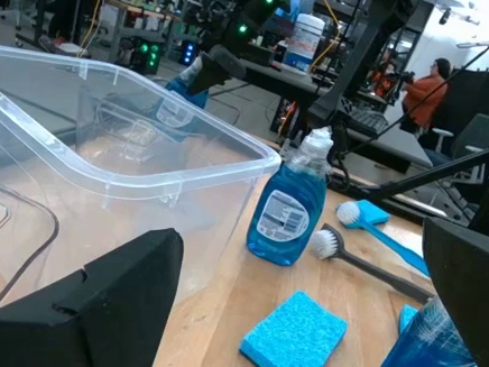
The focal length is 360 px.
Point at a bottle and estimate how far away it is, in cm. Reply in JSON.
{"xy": [291, 203], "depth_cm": 40.7}
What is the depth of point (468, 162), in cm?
73.1
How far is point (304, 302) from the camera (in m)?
0.360
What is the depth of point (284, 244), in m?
0.422
